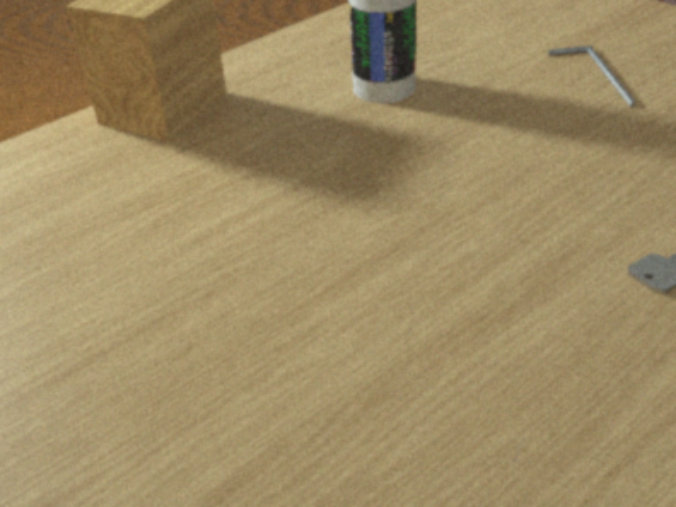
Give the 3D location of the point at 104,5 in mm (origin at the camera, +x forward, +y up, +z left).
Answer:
(476, 152, 143)

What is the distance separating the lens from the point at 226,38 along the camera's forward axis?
2325 mm

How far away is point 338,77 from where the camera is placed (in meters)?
0.57

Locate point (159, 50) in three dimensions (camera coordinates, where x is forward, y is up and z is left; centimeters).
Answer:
(47.8, 12.4, 10.9)

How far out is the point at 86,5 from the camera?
47.8 cm

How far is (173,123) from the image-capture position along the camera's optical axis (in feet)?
1.67

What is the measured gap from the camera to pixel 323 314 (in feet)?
1.25

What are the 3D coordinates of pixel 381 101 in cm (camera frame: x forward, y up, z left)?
(53.4, 10.2, -2.9)

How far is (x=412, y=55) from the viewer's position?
0.52 metres

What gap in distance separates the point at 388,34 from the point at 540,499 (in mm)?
308

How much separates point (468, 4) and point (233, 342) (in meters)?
0.41

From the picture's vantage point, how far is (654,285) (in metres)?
0.38

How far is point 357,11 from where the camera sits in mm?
501

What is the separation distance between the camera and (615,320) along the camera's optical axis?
1.210 feet
